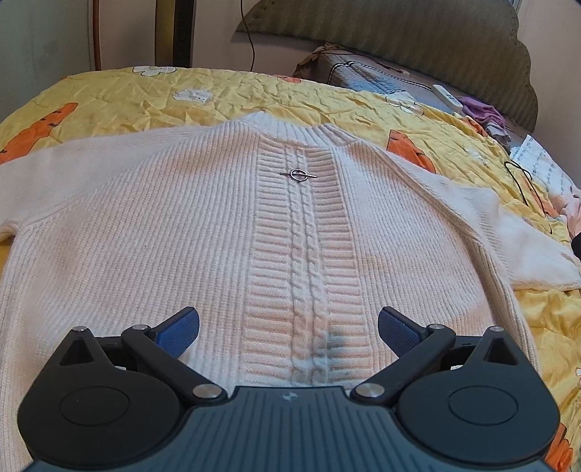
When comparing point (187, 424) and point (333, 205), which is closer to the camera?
point (187, 424)

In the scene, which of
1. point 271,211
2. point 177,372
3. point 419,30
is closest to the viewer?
point 177,372

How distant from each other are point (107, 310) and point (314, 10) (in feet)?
4.42

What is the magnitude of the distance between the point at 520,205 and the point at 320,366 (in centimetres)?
49.3

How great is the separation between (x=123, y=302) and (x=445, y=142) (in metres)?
0.59

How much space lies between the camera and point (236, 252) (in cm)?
20.8

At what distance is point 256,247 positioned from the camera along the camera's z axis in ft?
0.71

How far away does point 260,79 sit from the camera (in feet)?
1.65

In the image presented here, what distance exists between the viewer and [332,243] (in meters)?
0.23

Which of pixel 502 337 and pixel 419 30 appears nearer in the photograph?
pixel 502 337

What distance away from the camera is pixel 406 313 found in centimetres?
19.9

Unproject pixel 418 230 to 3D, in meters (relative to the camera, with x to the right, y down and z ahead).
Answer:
(0.134, -0.006, 0.268)

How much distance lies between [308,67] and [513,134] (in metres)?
1.11

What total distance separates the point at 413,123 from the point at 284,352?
0.54m

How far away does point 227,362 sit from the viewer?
151mm

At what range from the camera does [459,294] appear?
0.22 m

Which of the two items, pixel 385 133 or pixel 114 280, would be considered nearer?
pixel 114 280

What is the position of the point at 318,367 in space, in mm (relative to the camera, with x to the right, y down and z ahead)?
(18, 84, 162)

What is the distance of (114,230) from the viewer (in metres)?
0.19

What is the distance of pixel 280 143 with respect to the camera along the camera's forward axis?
317 millimetres

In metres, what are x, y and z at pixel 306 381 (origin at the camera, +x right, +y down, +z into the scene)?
(0.010, 0.090, 0.155)

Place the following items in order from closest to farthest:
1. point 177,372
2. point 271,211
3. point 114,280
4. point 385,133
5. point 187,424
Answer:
point 187,424 < point 177,372 < point 114,280 < point 271,211 < point 385,133

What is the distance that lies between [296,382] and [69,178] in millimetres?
280
